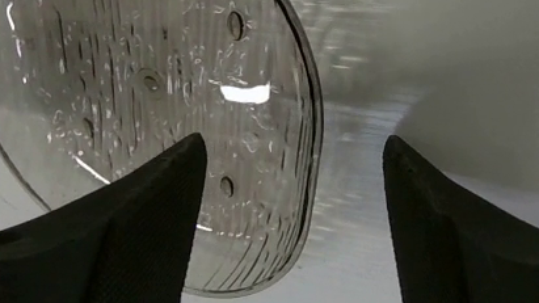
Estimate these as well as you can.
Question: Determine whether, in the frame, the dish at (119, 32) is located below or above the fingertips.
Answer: Above.

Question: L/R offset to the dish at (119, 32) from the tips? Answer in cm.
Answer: Left by 6.1 cm.

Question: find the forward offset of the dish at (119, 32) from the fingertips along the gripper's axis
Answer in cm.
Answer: About 4.4 cm.

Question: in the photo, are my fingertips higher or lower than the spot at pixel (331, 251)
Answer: Higher.

